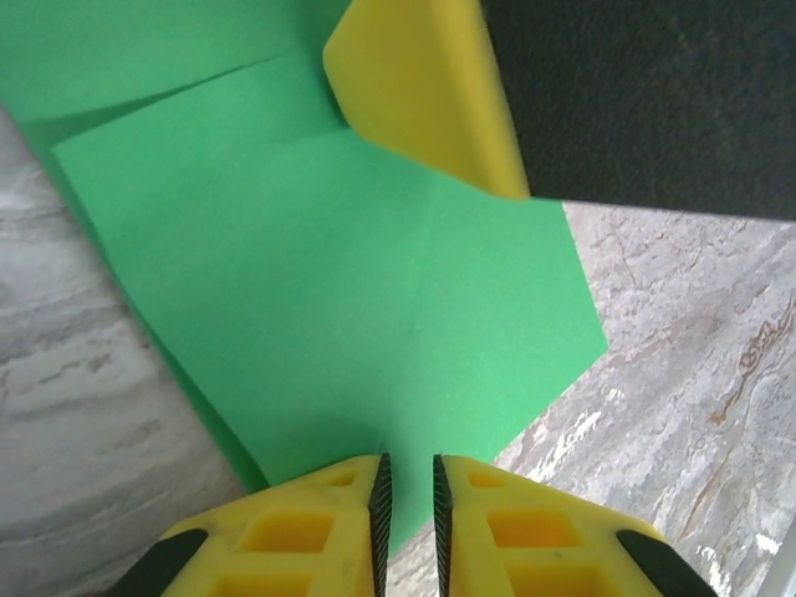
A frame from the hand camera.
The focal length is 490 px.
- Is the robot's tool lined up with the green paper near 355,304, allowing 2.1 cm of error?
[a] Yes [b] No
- [b]
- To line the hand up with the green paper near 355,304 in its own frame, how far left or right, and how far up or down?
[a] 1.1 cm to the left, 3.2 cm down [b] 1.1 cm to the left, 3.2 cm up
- [b]
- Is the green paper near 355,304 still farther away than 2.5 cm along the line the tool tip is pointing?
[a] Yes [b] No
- [b]
